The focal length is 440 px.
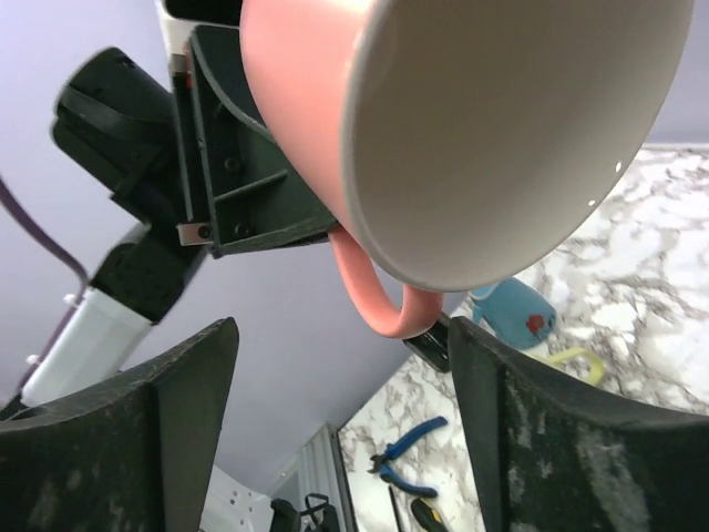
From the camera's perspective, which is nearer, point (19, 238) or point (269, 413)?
point (19, 238)

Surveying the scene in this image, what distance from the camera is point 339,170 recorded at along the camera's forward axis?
0.072 m

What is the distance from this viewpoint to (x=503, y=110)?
0.110 m

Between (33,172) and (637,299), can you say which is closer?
(637,299)

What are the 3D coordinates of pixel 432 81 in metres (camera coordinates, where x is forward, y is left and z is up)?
(0.106, -0.018, 0.046)

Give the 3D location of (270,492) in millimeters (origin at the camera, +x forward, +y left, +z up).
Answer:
(868, 175, -450)

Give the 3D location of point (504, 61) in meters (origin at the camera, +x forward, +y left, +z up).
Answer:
(0.107, -0.036, 0.052)

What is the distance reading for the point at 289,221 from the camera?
0.166 meters

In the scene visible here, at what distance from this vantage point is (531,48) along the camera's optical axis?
0.105 m

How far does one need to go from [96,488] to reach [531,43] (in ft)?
0.422

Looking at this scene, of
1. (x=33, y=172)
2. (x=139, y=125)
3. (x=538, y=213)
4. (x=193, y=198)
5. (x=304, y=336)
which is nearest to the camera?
(x=538, y=213)

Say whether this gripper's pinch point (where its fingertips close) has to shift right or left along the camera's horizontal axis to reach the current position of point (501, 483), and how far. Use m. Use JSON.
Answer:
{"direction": "right", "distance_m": 0.037}

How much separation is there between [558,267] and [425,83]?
2.023ft

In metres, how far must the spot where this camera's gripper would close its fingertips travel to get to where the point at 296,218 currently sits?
0.044

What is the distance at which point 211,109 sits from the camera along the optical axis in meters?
0.191

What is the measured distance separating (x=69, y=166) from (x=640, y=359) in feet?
2.628

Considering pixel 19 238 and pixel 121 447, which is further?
pixel 19 238

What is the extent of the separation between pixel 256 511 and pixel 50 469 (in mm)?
569

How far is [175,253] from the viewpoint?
308 mm

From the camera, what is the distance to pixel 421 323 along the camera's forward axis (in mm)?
123

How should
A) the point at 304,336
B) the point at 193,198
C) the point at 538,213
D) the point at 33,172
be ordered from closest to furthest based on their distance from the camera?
the point at 538,213 → the point at 193,198 → the point at 33,172 → the point at 304,336

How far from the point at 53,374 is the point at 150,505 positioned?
0.361 metres

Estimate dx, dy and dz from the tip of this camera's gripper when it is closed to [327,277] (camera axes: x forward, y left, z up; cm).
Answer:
(63.1, 4.9, 0.4)

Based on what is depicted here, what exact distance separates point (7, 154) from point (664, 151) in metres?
0.967

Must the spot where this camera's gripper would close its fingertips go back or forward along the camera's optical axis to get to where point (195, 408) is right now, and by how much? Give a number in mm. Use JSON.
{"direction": "back", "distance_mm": 39}

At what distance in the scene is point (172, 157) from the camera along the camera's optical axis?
0.272 meters

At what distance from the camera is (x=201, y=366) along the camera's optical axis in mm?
115
